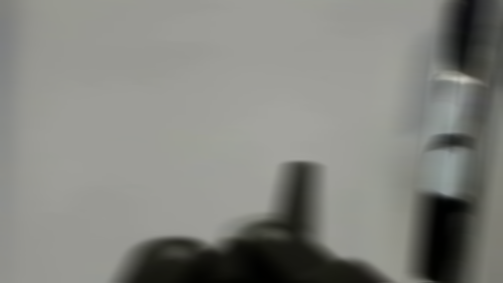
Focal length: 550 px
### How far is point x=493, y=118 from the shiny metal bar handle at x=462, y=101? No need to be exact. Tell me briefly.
It's about 3 cm.

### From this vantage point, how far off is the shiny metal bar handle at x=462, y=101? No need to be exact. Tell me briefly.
About 13 cm.

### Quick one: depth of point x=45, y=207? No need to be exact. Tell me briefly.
30 cm, roughly.

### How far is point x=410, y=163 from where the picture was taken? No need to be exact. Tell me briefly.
About 18 cm.

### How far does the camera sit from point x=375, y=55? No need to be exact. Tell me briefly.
Point x=375, y=55 sits about 18 cm away.

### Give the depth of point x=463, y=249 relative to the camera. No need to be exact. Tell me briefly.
About 14 cm from the camera.

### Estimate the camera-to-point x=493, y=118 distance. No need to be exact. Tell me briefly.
Estimated at 15 cm.

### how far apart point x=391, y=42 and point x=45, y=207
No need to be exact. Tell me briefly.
20 cm or so.

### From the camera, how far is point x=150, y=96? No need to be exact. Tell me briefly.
It's 25 cm away.

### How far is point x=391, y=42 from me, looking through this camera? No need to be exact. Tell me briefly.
Approximately 18 cm.

